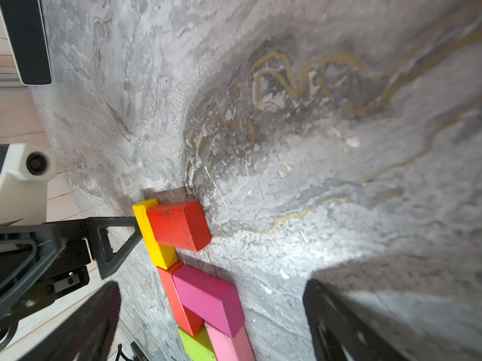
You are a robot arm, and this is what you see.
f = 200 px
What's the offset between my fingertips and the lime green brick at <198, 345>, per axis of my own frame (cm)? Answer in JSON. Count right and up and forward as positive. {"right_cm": -1.5, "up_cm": -12.3, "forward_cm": 3.9}
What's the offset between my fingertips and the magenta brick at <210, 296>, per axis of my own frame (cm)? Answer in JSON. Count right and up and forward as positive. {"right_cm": -0.3, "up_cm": -4.2, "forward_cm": 2.8}
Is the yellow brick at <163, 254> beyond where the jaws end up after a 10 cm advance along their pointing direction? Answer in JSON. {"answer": false}
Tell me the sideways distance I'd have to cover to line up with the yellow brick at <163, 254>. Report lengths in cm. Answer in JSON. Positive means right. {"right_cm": -4.6}
